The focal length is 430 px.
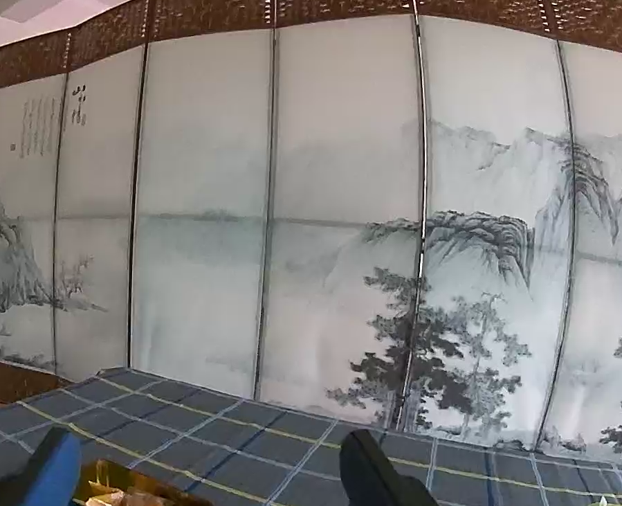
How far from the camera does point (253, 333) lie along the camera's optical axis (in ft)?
4.499

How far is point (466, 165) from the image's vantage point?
1179 millimetres

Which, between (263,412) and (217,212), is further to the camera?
(217,212)

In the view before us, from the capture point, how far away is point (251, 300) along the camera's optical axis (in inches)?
53.97

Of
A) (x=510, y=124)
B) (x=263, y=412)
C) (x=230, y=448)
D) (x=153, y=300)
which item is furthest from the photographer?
(x=153, y=300)

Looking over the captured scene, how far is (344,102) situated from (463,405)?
97.7 cm

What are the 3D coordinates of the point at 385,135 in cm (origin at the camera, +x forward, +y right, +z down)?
(124.3, 23.5, -35.4)

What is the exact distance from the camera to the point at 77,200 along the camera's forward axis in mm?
1540

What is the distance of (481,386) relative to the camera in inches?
45.78

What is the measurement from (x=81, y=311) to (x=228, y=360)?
679 millimetres

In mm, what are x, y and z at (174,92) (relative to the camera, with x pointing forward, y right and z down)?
(1414, -459, -596)

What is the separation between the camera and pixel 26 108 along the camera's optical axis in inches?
62.64

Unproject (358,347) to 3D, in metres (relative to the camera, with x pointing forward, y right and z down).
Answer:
(1.255, 0.148, 0.276)

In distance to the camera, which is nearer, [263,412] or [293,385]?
[263,412]

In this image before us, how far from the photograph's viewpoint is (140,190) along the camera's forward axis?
4.722 feet

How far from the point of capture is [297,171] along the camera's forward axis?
1.330 meters

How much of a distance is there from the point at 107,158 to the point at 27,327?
89.1 cm

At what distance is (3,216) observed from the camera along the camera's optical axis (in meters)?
1.613

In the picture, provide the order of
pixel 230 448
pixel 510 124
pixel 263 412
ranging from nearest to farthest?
pixel 230 448 < pixel 263 412 < pixel 510 124

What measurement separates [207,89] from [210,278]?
66.7 cm

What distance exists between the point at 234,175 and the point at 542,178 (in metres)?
0.982

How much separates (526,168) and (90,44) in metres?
1.745

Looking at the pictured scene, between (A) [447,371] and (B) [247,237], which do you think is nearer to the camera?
(A) [447,371]
